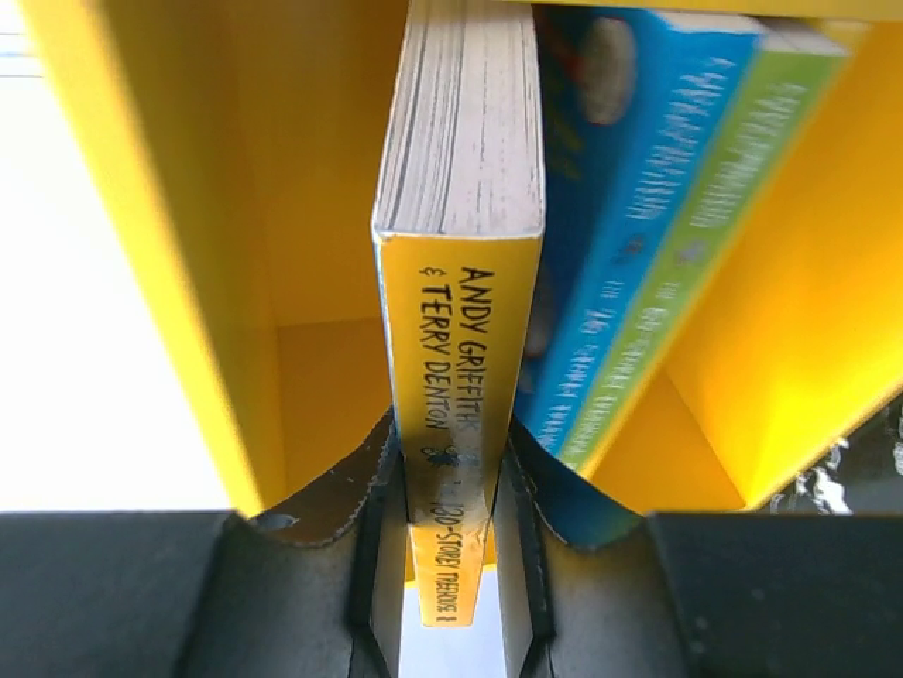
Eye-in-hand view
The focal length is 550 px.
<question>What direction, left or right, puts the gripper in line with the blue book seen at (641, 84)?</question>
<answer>Right, judging by the image.</answer>
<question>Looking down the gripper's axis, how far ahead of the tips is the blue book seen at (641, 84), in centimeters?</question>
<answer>3.6 centimeters from the fingertips.</answer>
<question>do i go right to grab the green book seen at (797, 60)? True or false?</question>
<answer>true</answer>
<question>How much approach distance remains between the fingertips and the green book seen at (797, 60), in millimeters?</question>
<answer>Around 38 millimeters to go.</answer>
